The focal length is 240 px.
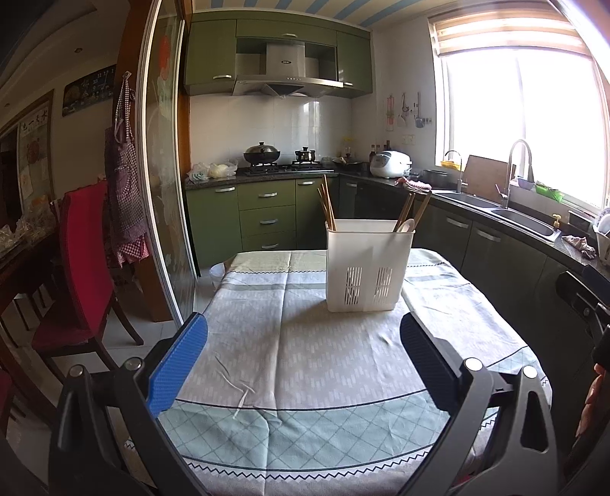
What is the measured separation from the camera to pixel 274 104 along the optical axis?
6.599 ft

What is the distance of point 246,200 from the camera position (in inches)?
70.03

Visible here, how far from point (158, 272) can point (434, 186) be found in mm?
1757

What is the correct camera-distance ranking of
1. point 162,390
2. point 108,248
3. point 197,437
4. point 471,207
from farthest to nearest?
point 108,248 → point 471,207 → point 197,437 → point 162,390

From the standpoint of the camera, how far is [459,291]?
451mm

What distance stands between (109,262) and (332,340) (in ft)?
4.668

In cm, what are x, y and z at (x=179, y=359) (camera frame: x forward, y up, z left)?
(8.0, -4.5, 5.1)

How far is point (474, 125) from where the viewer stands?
3.967 ft

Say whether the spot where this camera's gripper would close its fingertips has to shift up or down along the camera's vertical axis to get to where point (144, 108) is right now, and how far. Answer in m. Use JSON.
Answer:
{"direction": "up", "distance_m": 0.573}

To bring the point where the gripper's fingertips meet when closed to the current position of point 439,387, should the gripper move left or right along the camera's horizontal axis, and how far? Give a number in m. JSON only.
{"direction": "right", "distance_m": 0.051}

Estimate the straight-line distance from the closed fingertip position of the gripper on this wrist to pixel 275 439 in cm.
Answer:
19.5

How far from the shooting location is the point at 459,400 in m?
0.053

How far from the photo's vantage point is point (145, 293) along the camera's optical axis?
1232 mm

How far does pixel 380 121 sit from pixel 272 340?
90.20 inches

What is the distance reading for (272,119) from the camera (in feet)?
6.793

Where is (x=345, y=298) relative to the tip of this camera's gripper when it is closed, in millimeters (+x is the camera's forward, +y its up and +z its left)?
(273, -50, -74)

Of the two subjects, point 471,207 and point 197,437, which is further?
point 471,207

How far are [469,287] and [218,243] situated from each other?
5.832 feet

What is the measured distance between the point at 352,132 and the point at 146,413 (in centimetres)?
275.6

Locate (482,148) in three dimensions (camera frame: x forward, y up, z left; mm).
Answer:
(1215, 734, -1297)

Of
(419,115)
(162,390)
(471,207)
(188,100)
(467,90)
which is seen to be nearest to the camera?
(162,390)

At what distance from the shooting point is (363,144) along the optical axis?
2.228 metres

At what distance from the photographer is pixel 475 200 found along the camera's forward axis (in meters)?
1.149

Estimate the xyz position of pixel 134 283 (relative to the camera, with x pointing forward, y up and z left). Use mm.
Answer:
(1646, -288, 1476)

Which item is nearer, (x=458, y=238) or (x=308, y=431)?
(x=308, y=431)

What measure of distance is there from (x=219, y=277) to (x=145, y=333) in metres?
0.670
